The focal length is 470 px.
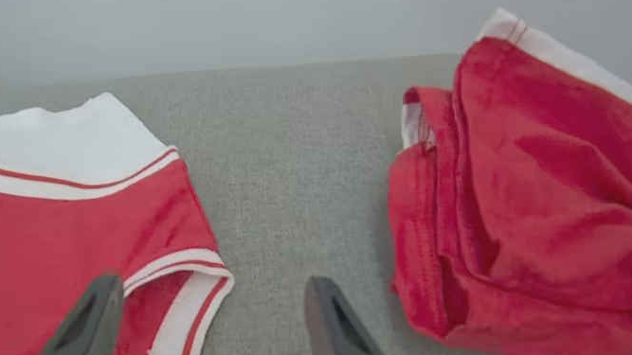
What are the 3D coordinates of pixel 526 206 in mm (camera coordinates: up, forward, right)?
(-14, 220, 87)

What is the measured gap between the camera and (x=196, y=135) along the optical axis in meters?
0.312

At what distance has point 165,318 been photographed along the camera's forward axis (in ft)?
0.656

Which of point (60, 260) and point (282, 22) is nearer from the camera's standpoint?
point (60, 260)

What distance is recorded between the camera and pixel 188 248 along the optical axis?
21.8 cm

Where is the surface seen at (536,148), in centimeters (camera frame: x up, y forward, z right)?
(1.2, 24.4, 9.8)

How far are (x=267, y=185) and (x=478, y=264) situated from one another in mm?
121

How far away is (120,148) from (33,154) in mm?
54

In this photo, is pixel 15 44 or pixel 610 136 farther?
pixel 15 44

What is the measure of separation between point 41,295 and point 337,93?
0.245m

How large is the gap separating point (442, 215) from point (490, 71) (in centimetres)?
8.7

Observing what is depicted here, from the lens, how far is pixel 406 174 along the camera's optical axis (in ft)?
0.774

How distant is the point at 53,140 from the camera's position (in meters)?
0.287

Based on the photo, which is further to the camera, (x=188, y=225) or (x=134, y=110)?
(x=134, y=110)

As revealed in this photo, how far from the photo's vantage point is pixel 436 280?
0.669ft

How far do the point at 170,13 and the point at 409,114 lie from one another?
0.446 metres

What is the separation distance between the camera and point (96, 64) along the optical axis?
638 mm

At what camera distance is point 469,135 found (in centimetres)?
23.5

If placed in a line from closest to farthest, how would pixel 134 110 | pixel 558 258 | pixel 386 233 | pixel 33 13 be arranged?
pixel 558 258 → pixel 386 233 → pixel 134 110 → pixel 33 13

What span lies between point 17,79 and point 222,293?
0.598 metres

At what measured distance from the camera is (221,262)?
0.726ft

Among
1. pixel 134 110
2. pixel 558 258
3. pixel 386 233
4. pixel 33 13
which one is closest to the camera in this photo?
pixel 558 258

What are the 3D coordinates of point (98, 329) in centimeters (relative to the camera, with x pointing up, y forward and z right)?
(-2.9, 8.4, -4.3)
